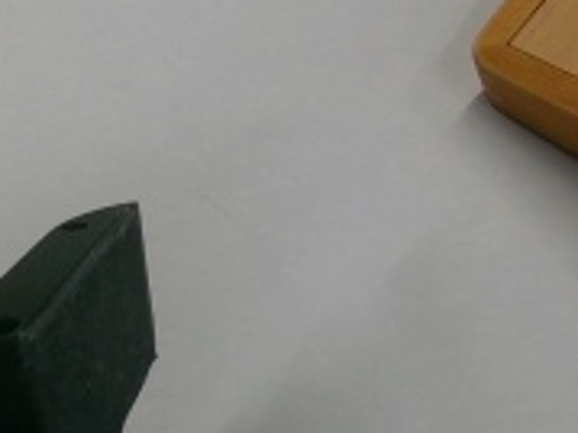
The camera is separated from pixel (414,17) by 21.0cm.
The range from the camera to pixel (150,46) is 20.4cm.
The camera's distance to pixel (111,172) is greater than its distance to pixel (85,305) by 9.4cm.
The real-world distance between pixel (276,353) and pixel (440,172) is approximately 6.4cm.
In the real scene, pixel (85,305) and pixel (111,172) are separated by 9.9cm, point to point.
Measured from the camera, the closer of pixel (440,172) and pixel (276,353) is pixel (276,353).
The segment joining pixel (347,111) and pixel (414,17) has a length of 4.3cm.
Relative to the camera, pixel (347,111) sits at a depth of 18.8cm.
